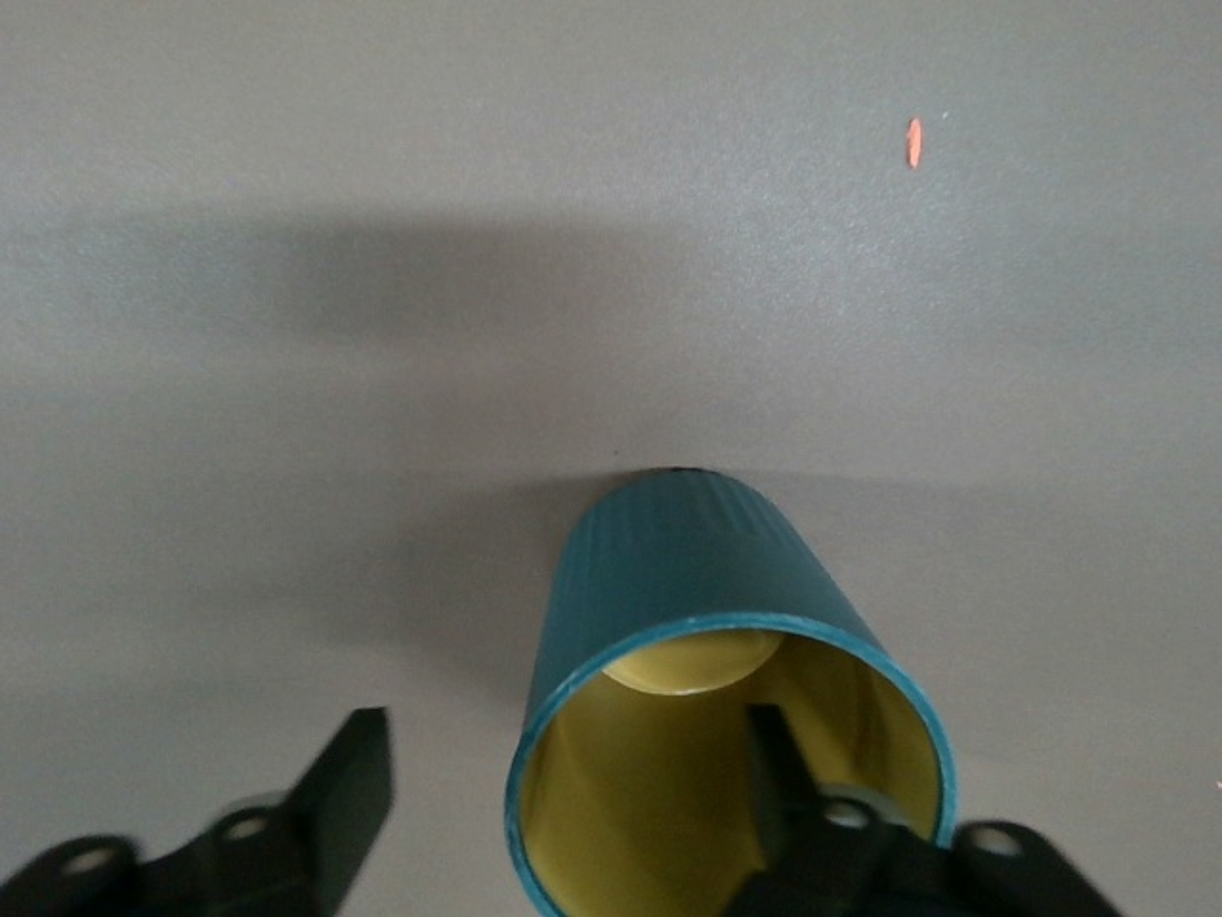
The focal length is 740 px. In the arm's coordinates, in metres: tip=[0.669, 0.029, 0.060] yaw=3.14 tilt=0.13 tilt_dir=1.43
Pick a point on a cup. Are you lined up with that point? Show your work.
Cup: pixel (716, 690)
Spot straight below the gripper: (567, 730)
Gap right in the image ≈ 0.041 m
Gap up in the image ≈ -0.025 m (measured parallel to the ground, though from here the point appears above the landing spot)
Image right, in the arm's axes = (cos(yaw), sin(yaw)) = (cos(3.14), sin(3.14)) = (-1.000, 0.002)
Image up, in the arm's axes = (-sin(yaw), cos(yaw)) = (-0.002, -1.000)
Move = gap right × image right + gap up × image up = 0.041 × (-1.000, 0.002) + (-0.025) × (-0.002, -1.000) = (-0.041, 0.025) m
Target = tip + move = (0.669, 0.029) + (-0.041, 0.025) = (0.628, 0.054) m
Length of the move = √((-0.041)² + 0.025²) = 0.048 m
Lined up (within 0.02 m)? 0.048 ≥ 0.02, so no
